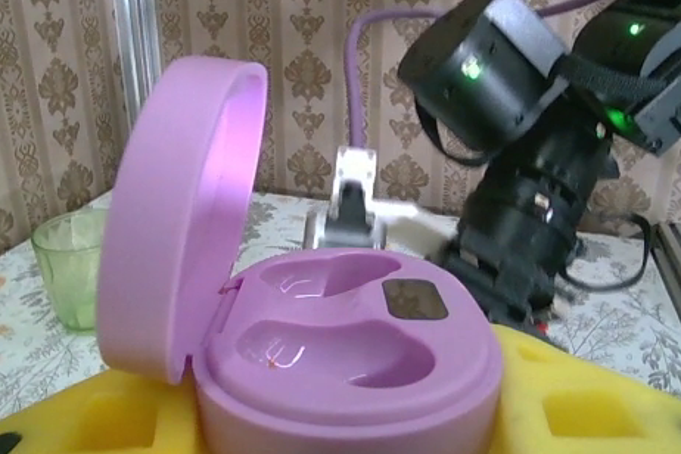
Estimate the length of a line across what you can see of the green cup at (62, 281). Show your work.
Physical size ≈ 9.4 cm
Edges: (59, 318), (70, 214)
Size in the image = √((70 - 59)² + (318 - 214)²) = 105 px
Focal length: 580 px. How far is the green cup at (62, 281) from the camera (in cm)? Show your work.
Depth = focal length · physical size / size in the image = 580 · 9.4 / 105 = 51.9 cm
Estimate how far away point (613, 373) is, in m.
0.073
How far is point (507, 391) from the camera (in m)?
0.068
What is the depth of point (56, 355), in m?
0.483
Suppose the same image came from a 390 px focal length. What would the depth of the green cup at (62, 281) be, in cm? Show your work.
Depth = focal length · physical size / size in the image = 390 · 9.4 / 105 = 34.9 cm
